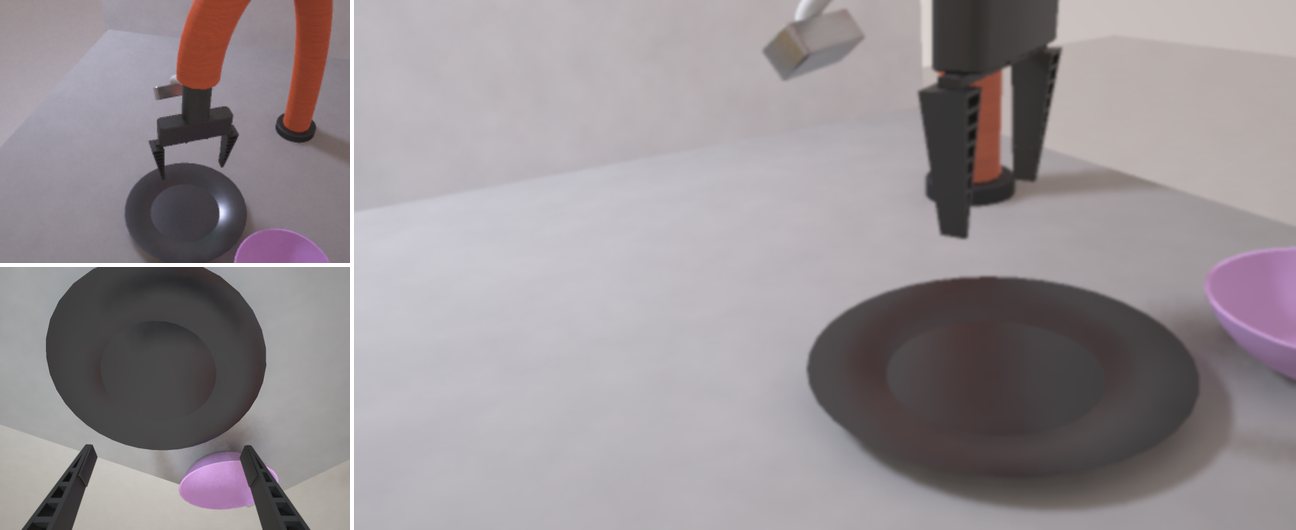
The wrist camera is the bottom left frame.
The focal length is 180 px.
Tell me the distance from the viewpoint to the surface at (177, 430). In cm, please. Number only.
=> 25.5
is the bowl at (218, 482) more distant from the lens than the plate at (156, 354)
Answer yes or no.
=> yes
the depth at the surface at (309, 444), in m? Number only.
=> 0.290
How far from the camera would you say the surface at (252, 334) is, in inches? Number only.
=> 6.7
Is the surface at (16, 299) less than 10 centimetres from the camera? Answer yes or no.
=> no
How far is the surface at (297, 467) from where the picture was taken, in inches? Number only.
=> 12.9
